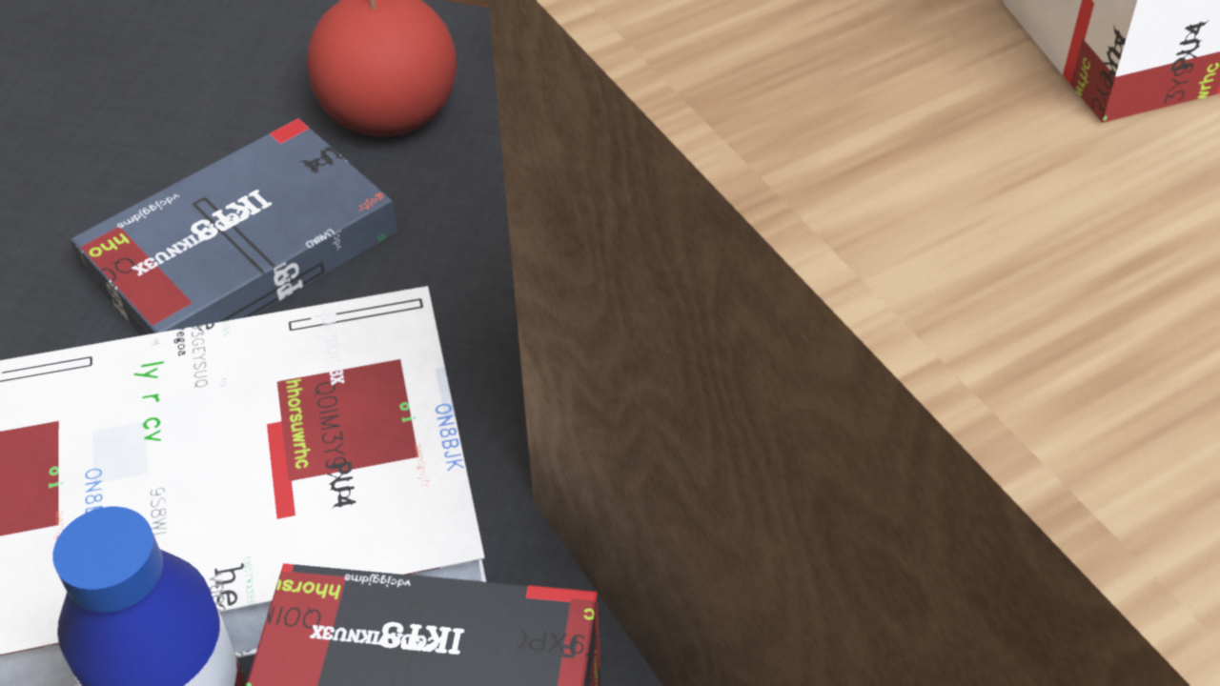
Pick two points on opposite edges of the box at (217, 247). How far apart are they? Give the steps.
True size ≈ 12.7 cm
Edge pixels: (112, 303), (359, 172)
Size in the image = sqrt((359 - 112)^2 + (303 - 172)^2) = 280 px
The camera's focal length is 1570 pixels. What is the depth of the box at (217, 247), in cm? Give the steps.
Depth = focal length * true size / size in the image = 1570 * 12.7 / 280 = 71.2 cm
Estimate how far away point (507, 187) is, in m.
0.506
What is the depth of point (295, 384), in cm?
63.9
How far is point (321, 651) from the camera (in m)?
0.491
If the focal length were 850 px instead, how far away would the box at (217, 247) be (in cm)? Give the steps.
Depth = focal length * true size / size in the image = 850 * 12.7 / 280 = 38.6 cm
